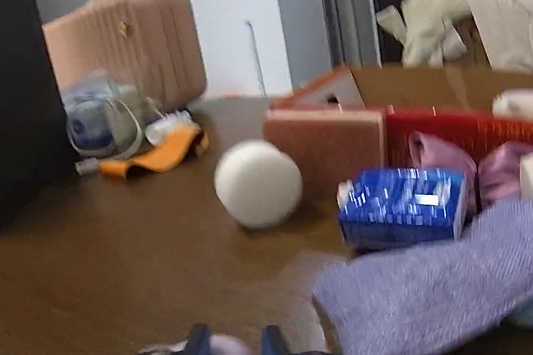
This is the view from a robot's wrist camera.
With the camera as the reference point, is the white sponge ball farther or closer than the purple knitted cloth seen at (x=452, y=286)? farther
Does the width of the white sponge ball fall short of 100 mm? yes
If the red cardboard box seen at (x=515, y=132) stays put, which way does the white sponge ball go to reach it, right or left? right
